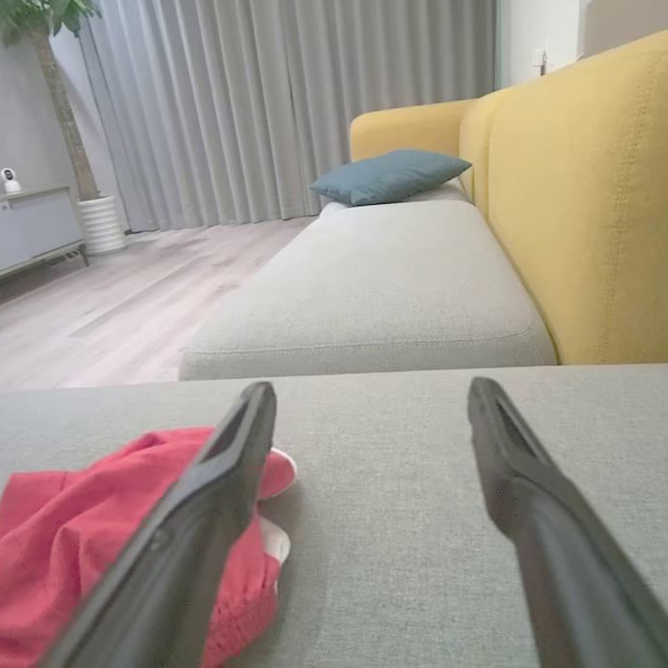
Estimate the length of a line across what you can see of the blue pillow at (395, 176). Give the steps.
True size ≈ 51.5 cm
Opposite edges: (325, 196), (459, 158)
Apparent size = √((459 - 325)² + (196 - 158)²) = 139 px
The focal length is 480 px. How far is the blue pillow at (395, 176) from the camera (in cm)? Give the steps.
Distance from the camera = focal length · true size / apparent size = 480 · 51.5 / 139 = 177.8 cm
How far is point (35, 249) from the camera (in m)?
2.594
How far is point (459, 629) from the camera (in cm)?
23.0
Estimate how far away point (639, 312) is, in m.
0.543
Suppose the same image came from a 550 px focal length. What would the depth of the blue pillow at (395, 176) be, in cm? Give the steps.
Distance from the camera = focal length · true size / apparent size = 550 · 51.5 / 139 = 203.8 cm
